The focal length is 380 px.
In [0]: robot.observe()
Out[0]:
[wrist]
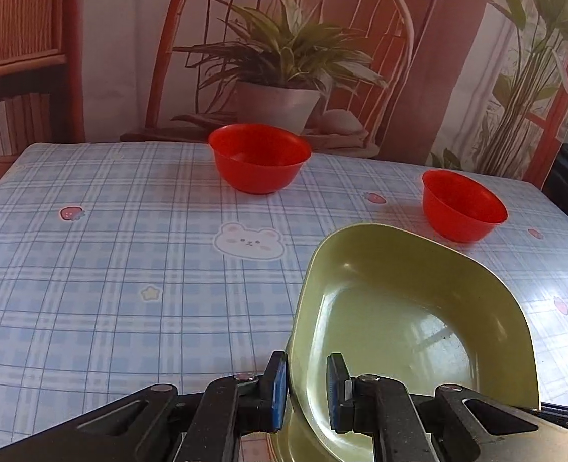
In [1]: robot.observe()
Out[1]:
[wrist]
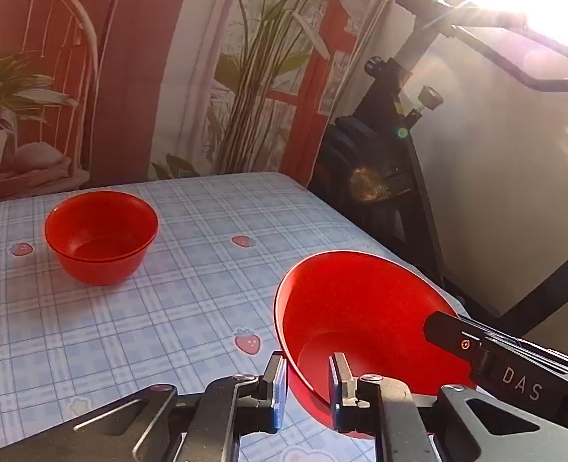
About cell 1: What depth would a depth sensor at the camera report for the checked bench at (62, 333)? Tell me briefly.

26 centimeters, roughly.

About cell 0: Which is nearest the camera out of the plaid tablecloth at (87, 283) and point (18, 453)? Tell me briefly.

Point (18, 453) sits closer.

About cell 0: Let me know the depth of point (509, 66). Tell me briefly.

Its depth is about 57 centimeters.

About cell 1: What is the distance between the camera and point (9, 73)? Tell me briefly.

37 centimeters.

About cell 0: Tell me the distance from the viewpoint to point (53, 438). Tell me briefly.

About 6 centimeters from the camera.

